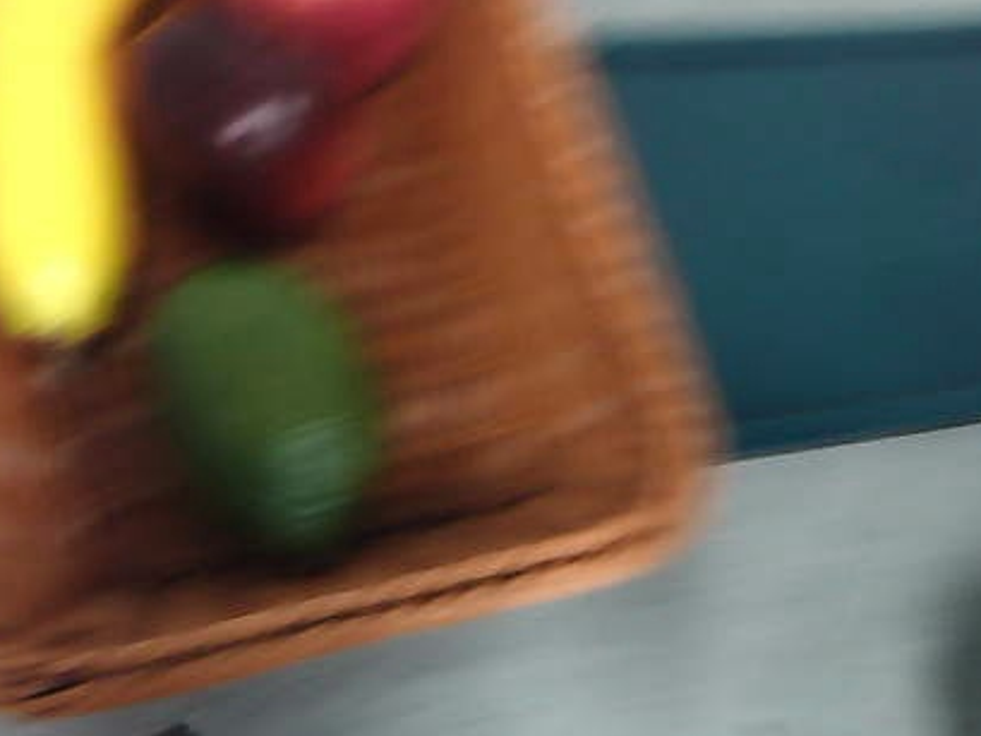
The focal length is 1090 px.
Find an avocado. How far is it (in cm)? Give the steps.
Location: (269, 403)
Edge pixels: (208, 269), (337, 540)
Apparent span = √((337 − 208)² + (540 − 269)²) = 300 px
Real span ≈ 7.8 cm
Distance = focal length × real span ÷ apparent span = 1090 × 7.8 ÷ 300 = 28.3 cm
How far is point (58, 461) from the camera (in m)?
0.29
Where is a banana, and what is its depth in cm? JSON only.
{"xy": [44, 113], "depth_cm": 28.6}
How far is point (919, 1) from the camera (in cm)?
42.8
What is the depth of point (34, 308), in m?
0.28
